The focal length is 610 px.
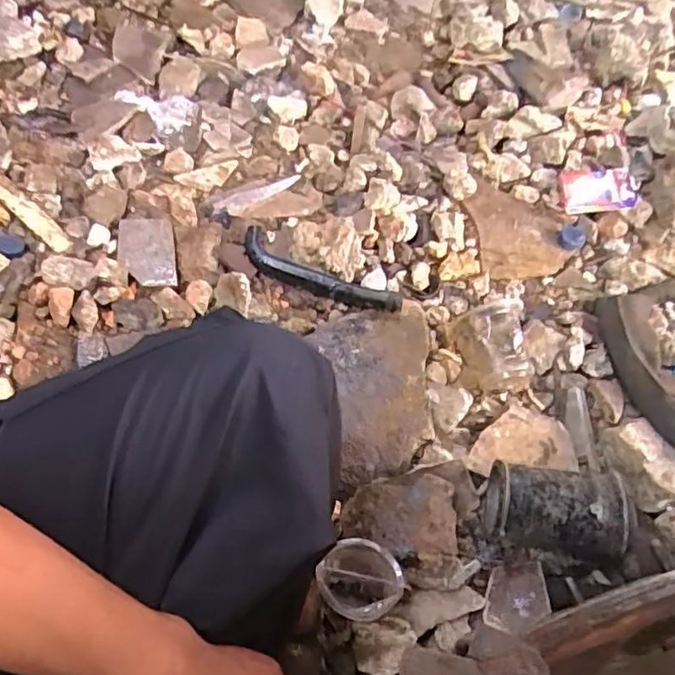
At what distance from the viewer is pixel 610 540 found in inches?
21.98

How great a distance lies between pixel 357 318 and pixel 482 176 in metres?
0.312

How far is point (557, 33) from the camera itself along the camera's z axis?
1030 millimetres

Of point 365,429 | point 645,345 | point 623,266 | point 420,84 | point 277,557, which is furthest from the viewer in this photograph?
point 420,84

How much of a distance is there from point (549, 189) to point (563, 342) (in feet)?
0.836

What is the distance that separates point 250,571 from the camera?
351 mm

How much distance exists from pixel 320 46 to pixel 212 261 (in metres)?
0.441

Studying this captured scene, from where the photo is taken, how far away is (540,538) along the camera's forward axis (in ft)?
1.843

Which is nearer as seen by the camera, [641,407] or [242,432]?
[242,432]

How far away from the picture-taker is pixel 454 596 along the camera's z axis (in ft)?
1.851

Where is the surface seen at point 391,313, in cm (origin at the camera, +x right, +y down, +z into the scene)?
(6.2, -2.5, 73.6)

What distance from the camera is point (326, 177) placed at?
2.809ft

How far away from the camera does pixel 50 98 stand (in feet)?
2.860

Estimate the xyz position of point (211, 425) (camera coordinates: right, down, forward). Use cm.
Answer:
(-7.7, 5.4, 35.9)

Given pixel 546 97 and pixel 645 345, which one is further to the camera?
pixel 546 97

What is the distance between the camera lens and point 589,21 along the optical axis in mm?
1045

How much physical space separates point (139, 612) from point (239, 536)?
0.235 feet

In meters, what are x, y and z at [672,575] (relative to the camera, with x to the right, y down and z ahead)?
(0.278, 0.200, 0.506)

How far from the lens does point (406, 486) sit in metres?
0.615

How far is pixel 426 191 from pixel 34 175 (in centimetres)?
51.2

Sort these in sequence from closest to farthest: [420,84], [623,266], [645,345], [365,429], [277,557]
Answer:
[277,557], [365,429], [645,345], [623,266], [420,84]

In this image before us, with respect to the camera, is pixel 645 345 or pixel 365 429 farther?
pixel 645 345

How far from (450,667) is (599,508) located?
32.7cm
